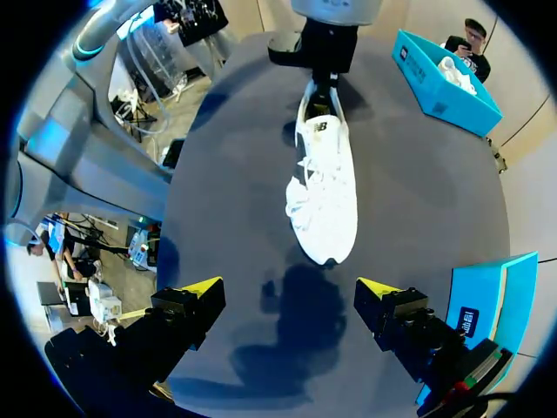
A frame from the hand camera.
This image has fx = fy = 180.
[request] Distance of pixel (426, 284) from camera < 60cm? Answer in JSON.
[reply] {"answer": true}
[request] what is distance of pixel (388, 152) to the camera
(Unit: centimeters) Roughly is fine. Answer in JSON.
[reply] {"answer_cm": 33}
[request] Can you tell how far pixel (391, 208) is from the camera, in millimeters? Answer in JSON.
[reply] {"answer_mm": 307}
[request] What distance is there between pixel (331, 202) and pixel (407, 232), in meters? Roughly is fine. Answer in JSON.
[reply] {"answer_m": 0.18}
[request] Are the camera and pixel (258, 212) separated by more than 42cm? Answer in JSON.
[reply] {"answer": false}
